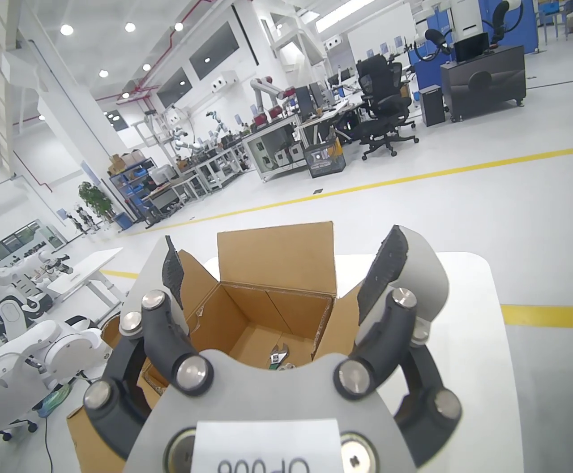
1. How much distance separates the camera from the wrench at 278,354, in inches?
~18.3 inches.
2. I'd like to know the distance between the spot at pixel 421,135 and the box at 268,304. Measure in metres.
~3.321 metres.
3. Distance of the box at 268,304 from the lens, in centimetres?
~45.9 centimetres.
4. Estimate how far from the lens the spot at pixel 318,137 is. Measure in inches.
~118.5 inches.
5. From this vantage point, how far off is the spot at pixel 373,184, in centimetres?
~221.2 centimetres.
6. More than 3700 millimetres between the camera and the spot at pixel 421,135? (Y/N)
N.
